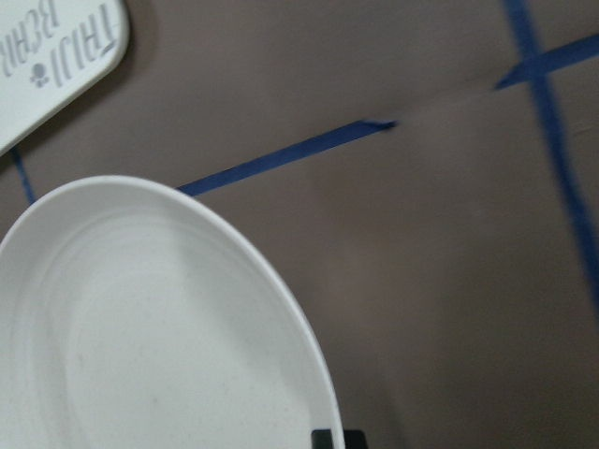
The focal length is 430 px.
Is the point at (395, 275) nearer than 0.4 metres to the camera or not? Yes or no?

Yes.

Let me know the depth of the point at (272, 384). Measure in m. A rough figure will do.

0.17 metres.

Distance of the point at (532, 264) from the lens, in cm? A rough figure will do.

23 centimetres.

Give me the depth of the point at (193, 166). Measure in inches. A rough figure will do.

12 inches.

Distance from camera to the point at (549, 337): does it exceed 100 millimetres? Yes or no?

Yes.

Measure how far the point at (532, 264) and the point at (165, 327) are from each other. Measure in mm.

188 millimetres.

